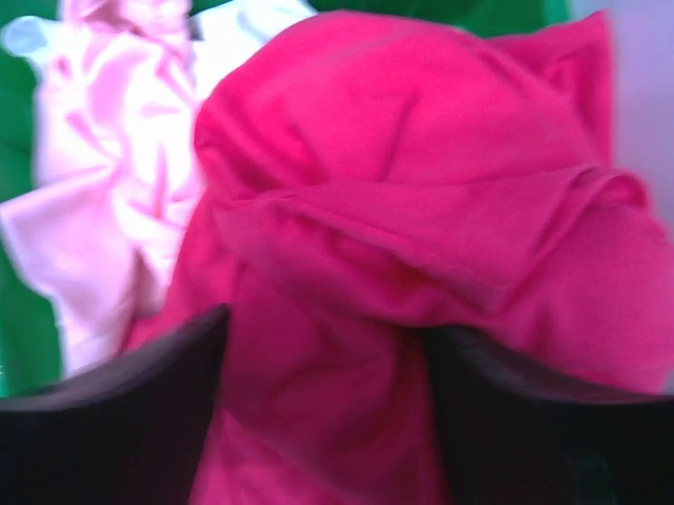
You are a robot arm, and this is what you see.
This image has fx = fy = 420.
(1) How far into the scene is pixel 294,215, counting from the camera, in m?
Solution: About 0.118 m
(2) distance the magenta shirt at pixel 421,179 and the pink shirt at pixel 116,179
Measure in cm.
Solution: About 12.4 cm
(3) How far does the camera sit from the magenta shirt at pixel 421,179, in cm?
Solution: About 12.3 cm
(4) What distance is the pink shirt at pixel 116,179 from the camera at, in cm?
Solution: About 16.9 cm
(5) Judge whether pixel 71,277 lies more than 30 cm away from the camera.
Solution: No
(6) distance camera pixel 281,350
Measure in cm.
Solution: About 12.1 cm
